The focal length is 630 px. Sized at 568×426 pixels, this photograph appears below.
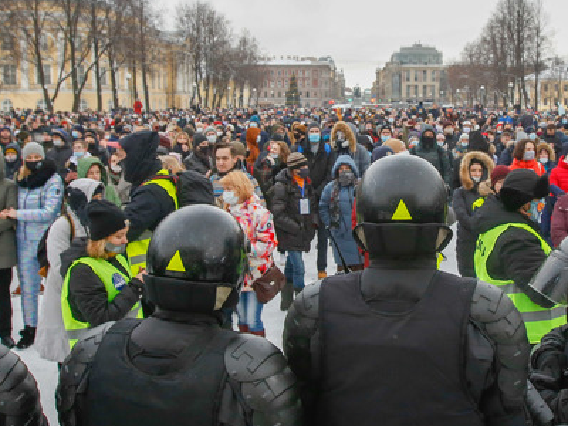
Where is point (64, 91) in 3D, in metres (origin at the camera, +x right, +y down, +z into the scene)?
(-23.58, -13.19, 71.37)

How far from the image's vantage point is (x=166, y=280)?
1978mm

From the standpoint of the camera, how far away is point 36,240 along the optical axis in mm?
6067

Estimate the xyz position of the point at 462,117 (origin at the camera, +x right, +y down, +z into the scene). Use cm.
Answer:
(841, -453, 2894)

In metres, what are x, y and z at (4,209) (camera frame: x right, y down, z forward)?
(-2.50, -0.03, 6.00)

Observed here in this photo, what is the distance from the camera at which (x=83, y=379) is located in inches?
77.8

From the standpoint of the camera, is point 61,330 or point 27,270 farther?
point 27,270

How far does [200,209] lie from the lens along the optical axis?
2.16m

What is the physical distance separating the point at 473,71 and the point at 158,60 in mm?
35914

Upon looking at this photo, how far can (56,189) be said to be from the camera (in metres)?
6.10

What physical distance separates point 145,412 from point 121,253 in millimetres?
2459

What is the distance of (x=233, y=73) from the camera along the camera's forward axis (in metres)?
71.4

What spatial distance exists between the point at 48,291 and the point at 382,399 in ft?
10.9

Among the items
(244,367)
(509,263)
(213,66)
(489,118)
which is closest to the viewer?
(244,367)

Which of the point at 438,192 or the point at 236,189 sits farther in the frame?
the point at 236,189

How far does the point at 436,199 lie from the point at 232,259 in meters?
0.70

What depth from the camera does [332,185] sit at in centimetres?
710

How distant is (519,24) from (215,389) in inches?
2235

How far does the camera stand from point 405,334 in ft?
5.98

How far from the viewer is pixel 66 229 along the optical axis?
16.2ft

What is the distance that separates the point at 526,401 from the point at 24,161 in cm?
535

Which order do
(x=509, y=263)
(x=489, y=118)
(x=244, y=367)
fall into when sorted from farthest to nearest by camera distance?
(x=489, y=118)
(x=509, y=263)
(x=244, y=367)

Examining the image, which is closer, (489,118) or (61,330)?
(61,330)
